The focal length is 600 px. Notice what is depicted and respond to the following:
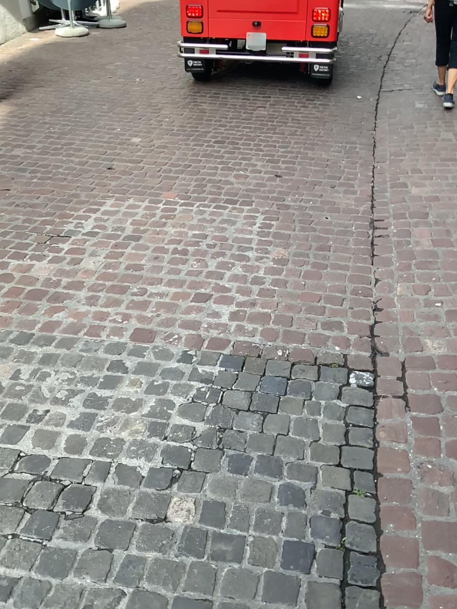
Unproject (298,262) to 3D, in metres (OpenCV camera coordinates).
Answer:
(0.36, -0.22, 3.09)

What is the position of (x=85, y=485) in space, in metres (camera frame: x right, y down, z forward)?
(-0.43, 0.55, 1.84)

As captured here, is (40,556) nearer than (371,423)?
Yes

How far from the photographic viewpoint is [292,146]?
469cm

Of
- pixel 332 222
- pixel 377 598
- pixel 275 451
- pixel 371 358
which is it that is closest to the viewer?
pixel 377 598

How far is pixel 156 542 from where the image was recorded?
1.67 metres

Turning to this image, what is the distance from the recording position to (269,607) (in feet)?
4.94

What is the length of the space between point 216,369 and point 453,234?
1.73 metres

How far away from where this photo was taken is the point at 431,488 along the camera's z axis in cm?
181

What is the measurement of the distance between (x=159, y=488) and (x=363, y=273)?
1602mm

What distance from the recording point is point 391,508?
1.77 m

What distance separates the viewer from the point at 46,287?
2.88 metres

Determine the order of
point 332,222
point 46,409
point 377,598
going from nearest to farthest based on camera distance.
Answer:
point 377,598 < point 46,409 < point 332,222

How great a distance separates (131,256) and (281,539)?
1.84 meters

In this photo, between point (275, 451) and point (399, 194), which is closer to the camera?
point (275, 451)

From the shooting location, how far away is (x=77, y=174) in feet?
13.8

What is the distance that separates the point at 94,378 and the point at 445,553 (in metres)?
1.34

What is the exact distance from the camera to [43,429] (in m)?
2.05

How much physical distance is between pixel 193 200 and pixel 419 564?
267 centimetres

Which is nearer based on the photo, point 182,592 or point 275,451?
point 182,592

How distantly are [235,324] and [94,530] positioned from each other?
1.13 meters

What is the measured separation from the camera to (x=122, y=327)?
259 cm

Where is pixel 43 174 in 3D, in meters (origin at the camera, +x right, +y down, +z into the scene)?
(-1.29, -0.91, 4.22)
